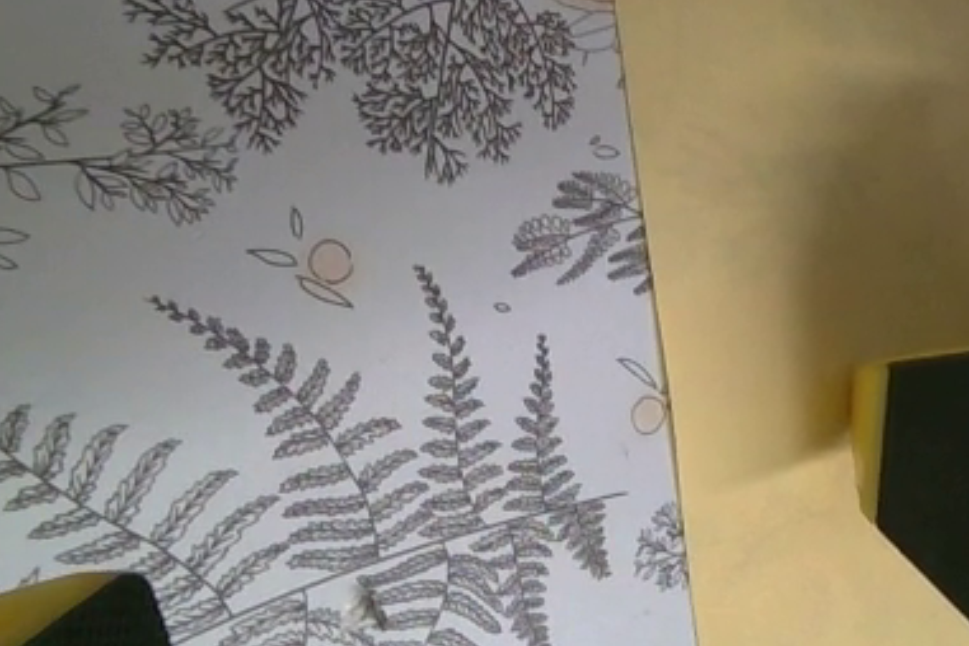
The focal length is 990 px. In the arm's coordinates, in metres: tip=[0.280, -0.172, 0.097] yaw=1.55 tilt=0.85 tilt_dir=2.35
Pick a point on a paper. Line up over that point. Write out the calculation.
Paper: pixel (873, 158)
Where the gripper would land: (313, 515)
Gap right in the image: about 0.142 m
Gap up in the image: about 0.075 m
Image right, in the arm's axes = (cos(yaw), sin(yaw)) = (cos(1.55), sin(1.55)) = (0.021, 1.000)
Image up, in the arm's axes = (-sin(yaw), cos(yaw)) = (-1.000, 0.021)
Move = gap right * image right + gap up * image up = 0.142 * (0.021, 1.000) + 0.075 * (-1.000, 0.021) = (-0.072, 0.144) m
Target = tip + move = (0.280, -0.172) + (-0.072, 0.144) = (0.208, -0.028) m
Length of the move = sqrt((-0.072)^2 + 0.144^2) = 0.161 m
Lined up before the move (within 0.02 m)? 0.161 >= 0.02, so no
